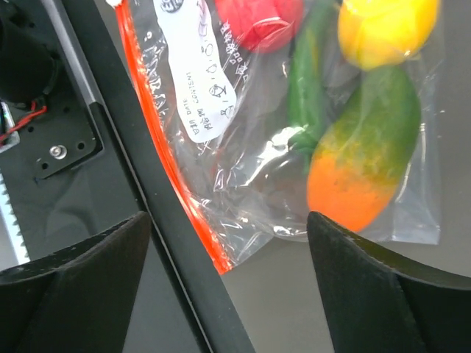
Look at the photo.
### In the left-right direction, how far is the yellow lemon from the fingers (mm)? Roughly is fine. Leave out the unit. Count right as positive.
104

### Which would be closer to the fingertips, the red fruit or the white label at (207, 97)?
white label

### How far forward must the end effector still travel before its fingertips draw even with the yellow lemon (mm)? Roughly is fine. Leave out the unit.
121

